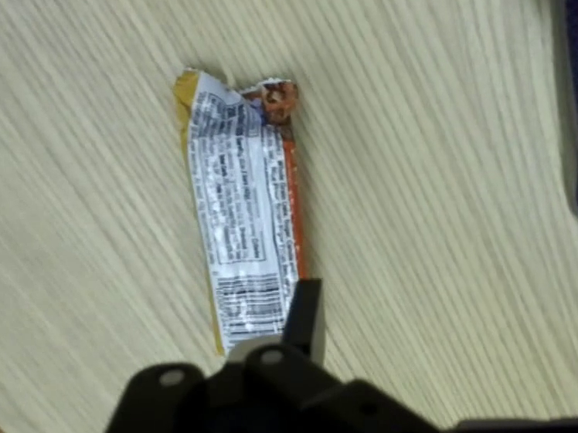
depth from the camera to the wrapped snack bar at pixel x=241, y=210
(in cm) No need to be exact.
It's roughly 24 cm from the lens.
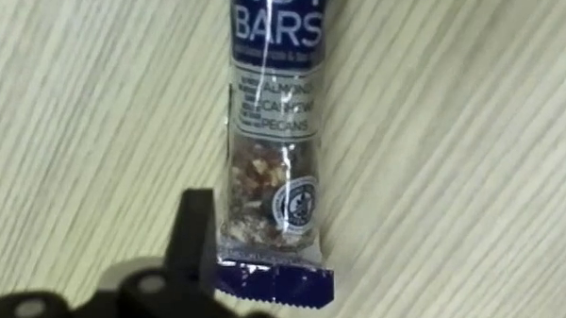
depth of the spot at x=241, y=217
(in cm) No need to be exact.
It's roughly 24 cm from the lens.
